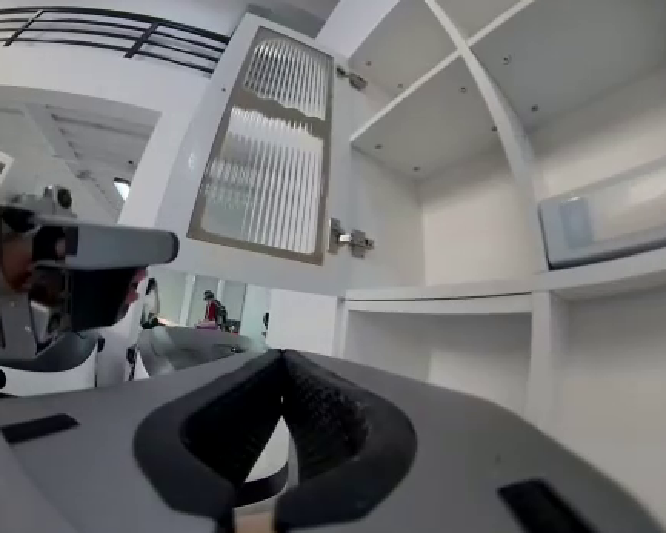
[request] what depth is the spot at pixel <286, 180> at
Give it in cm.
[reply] about 35.9 cm
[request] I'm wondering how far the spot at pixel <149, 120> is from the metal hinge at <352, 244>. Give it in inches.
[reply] about 66.6 in
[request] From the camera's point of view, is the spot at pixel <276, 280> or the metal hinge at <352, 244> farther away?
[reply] the metal hinge at <352, 244>
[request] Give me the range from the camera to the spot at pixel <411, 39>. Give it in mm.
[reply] about 429 mm
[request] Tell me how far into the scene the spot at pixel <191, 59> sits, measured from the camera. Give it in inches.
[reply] about 50.5 in
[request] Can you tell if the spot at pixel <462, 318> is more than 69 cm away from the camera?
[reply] no
